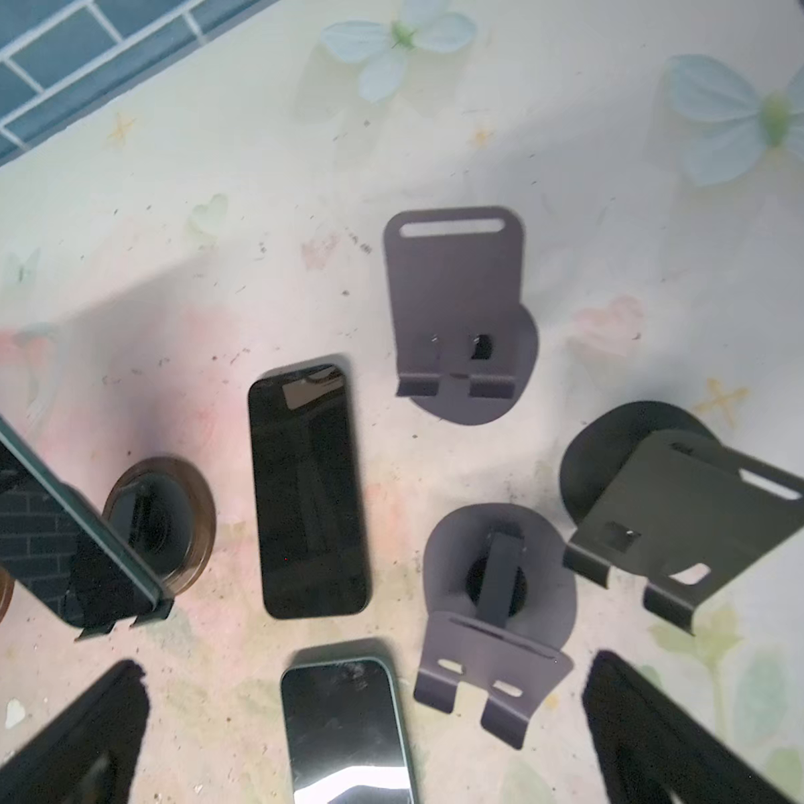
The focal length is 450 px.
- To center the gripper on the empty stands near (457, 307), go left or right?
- Easy: right.
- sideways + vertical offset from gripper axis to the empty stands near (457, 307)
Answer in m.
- It's 0.049 m to the right and 0.036 m up.
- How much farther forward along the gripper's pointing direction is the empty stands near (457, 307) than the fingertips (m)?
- Roughly 0.148 m.
